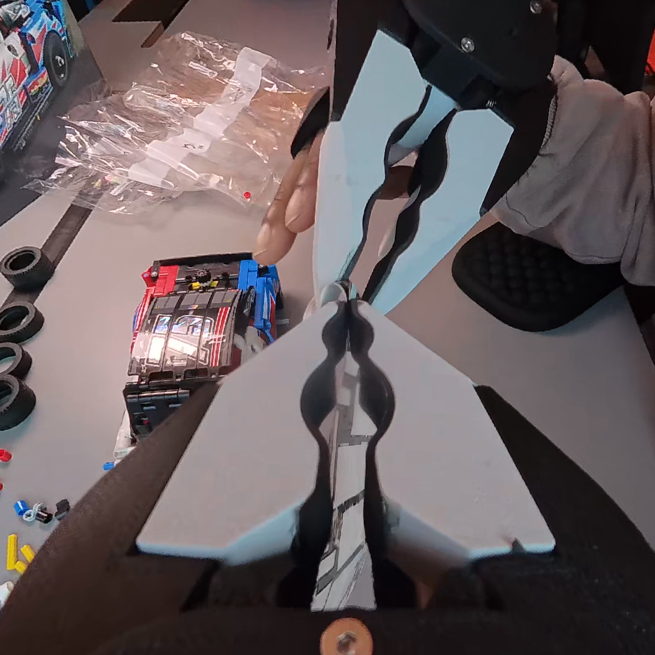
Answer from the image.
<question>depth from camera for pixel (261,252)
a: 0.105 m b: 0.187 m</question>
<answer>b</answer>
<question>What's the z-distance of pixel (265,163) from the camera?
a: 0.082 m b: 0.282 m c: 0.152 m d: 0.523 m</question>
<answer>d</answer>
<question>Pixel (222,629) — depth?
a: 0.051 m b: 0.106 m</question>
<answer>a</answer>
<question>farther from camera: pixel (400,10) than pixel (524,385)?
a: No b: Yes</question>
<answer>a</answer>
<question>I need the actual distance from pixel (557,256) to pixel (520,502), not the on-screen one.
a: 0.395 m b: 0.185 m c: 0.086 m d: 0.847 m</question>
<answer>a</answer>
